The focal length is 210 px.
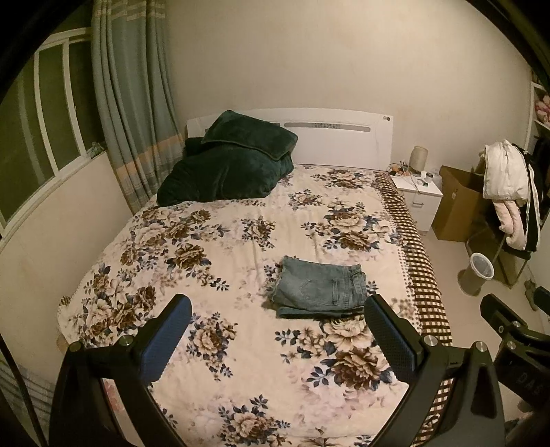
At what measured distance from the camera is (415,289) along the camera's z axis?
0.653 metres

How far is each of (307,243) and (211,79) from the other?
5.024 ft

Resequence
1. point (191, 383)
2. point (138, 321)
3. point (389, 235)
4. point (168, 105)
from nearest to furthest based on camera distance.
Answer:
1. point (191, 383)
2. point (138, 321)
3. point (389, 235)
4. point (168, 105)

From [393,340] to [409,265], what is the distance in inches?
32.83

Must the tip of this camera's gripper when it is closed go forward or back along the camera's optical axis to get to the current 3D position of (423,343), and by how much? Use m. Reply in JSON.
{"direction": "back", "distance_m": 0.063}

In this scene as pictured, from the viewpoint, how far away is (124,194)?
4.128 feet

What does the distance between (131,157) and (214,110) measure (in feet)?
2.617

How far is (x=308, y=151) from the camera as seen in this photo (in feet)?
5.048

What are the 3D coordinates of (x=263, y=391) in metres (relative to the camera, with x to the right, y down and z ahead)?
(-0.035, 0.441, 0.463)

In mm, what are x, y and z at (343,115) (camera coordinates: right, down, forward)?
(505, -884, 1342)

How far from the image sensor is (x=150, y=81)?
44.45 inches

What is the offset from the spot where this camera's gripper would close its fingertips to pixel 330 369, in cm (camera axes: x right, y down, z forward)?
(15.7, 35.8, 37.1)

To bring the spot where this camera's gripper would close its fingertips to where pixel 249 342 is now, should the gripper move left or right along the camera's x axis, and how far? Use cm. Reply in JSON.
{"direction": "left", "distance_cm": 8.4}

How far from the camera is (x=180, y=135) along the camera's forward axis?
5.403ft

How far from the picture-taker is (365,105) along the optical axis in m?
1.271

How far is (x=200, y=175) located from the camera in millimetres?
1217

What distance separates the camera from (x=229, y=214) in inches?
43.54

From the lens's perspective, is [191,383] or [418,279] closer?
[191,383]

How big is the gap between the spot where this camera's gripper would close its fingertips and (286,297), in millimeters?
517

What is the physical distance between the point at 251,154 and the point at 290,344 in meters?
1.073

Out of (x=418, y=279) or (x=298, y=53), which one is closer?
(x=418, y=279)

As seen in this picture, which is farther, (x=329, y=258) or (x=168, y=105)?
(x=168, y=105)

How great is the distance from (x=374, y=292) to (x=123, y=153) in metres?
1.661

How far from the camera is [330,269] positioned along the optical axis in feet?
2.386

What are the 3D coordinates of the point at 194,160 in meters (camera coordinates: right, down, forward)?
(-0.552, -0.487, 1.277)

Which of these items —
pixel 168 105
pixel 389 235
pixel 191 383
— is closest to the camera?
pixel 191 383

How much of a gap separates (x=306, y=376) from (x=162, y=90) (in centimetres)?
205.6
